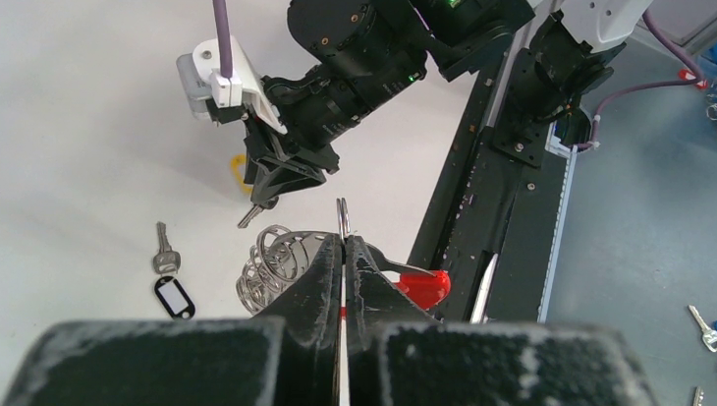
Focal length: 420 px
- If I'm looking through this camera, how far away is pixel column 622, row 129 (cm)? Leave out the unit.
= 61.3
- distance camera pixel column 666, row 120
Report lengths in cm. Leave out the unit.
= 64.1
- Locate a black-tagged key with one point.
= column 167, row 282
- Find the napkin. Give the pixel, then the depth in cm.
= not in view
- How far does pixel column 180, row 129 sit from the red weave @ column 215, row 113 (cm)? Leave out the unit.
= can't see any red weave
